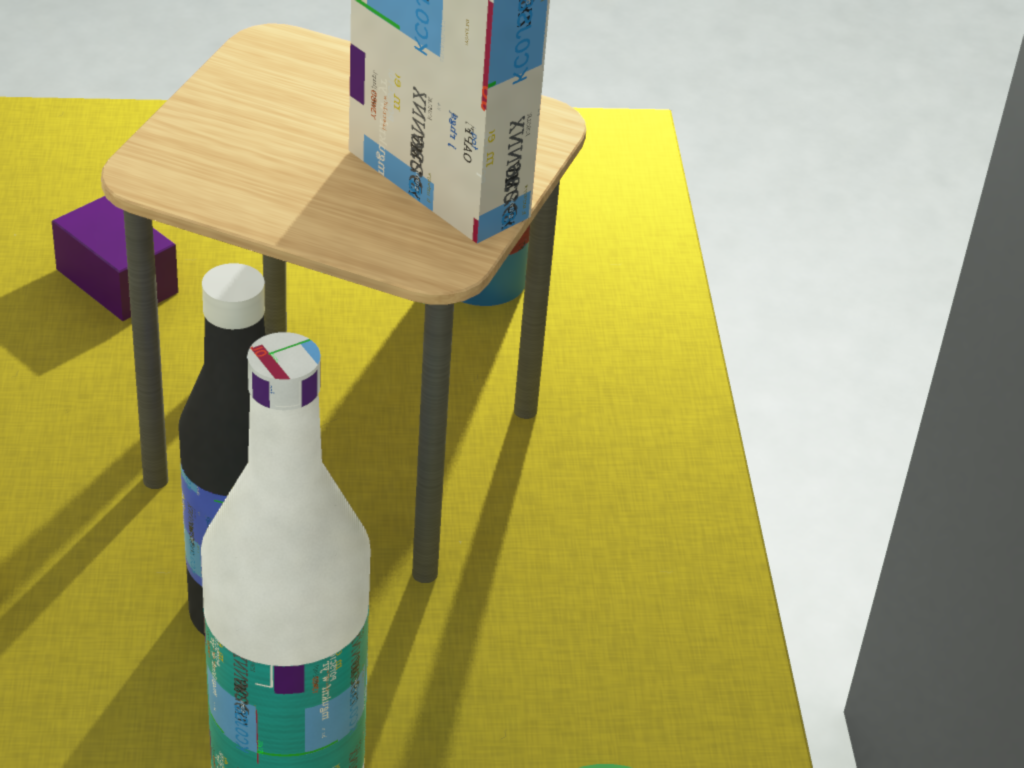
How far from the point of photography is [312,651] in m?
0.92

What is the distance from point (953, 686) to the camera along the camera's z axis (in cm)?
170.4

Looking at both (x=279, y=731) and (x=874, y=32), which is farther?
(x=874, y=32)

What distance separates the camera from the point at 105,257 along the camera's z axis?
51.53 inches

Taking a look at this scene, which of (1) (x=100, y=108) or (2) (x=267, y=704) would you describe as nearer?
(2) (x=267, y=704)

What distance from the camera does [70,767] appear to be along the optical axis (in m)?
1.06

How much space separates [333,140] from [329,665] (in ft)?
1.03

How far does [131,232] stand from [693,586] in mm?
375

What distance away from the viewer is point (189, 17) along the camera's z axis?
2.96m

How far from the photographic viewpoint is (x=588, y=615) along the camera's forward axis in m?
1.16

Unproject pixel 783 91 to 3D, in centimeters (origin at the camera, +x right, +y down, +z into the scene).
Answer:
(38.4, -41.3, 291.2)

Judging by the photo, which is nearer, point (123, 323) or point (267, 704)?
point (267, 704)

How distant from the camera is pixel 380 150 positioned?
42.61 inches

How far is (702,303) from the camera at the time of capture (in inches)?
54.35

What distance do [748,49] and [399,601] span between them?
6.464ft

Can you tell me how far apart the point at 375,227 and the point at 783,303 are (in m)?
1.55

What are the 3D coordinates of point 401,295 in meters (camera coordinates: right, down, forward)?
(-0.055, -0.044, 1.027)

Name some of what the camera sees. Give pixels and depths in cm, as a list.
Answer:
- block (104,256): 131.0 cm
